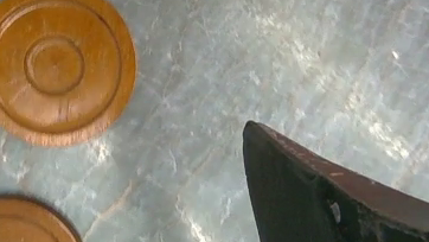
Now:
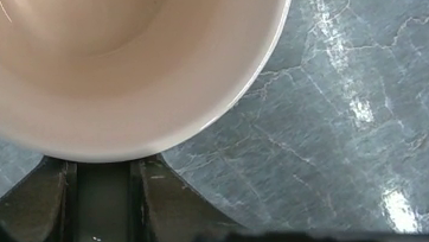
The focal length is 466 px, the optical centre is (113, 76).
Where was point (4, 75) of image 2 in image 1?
out of view
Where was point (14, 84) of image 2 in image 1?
out of view
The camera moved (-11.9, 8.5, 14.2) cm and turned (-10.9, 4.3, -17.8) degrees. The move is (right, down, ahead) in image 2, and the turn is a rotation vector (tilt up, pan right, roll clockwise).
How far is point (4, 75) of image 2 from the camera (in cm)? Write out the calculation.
In image 1: out of view, so can't triangulate
Depth by eye ≈ 12.0 cm
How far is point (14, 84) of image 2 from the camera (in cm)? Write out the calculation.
In image 1: out of view, so can't triangulate
Depth by eye ≈ 11.9 cm
